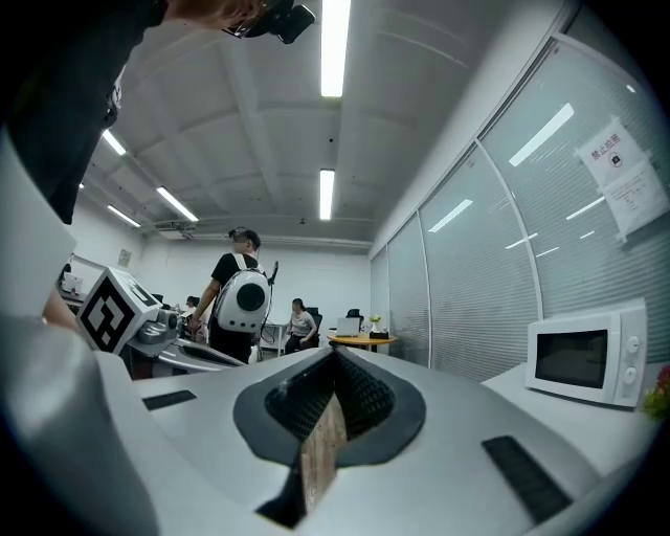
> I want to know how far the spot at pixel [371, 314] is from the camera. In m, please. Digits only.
3.41
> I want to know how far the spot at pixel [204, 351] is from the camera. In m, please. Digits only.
0.17
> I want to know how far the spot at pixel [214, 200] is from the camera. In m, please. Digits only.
3.24
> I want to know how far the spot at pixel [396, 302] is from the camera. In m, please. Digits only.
2.26
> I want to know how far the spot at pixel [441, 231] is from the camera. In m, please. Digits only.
1.37
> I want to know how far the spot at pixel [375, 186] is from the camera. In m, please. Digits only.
2.93
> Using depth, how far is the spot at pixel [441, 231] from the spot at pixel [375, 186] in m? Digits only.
2.04
